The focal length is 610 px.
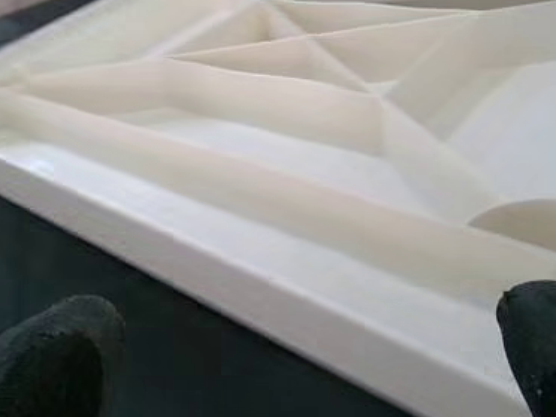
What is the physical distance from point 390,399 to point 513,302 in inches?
3.65

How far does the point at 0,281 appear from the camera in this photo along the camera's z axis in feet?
0.960

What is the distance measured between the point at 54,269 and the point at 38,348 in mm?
220

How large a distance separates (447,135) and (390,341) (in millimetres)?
114

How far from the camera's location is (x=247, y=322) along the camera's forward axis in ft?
0.681

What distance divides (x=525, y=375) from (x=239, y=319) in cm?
13.2

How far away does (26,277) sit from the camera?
289 mm

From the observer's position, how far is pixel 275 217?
0.768 ft

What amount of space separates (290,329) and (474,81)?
14.6 centimetres

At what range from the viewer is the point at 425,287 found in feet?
0.630

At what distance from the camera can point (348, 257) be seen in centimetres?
21.3

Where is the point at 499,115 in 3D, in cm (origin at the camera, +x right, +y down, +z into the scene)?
(8.8, -3.6, 24.5)

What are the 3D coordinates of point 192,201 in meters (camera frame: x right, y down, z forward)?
(-0.037, -0.003, 0.266)

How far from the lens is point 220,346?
0.216 meters

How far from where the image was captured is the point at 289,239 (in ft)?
0.753

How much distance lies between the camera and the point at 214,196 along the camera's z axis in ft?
0.843

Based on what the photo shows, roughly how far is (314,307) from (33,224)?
200 millimetres

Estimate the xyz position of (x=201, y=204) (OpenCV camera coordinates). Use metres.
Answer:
(-0.033, -0.002, 0.263)
